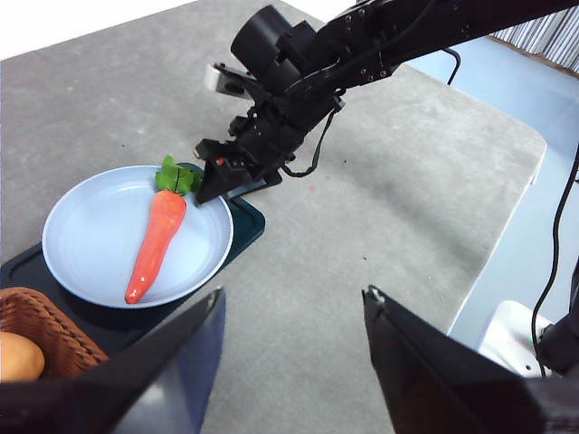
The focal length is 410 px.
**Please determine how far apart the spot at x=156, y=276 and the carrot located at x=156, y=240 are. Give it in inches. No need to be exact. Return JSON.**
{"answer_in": 2}

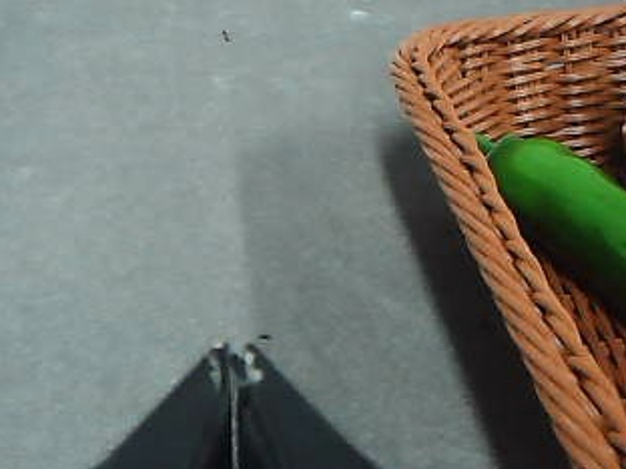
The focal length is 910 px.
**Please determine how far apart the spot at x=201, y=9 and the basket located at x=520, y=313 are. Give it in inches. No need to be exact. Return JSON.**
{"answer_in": 14}

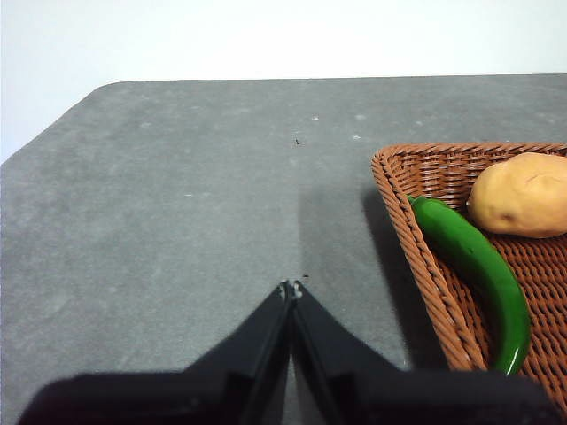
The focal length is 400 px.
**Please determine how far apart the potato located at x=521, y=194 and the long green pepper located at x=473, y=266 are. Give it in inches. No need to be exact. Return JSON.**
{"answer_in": 3}

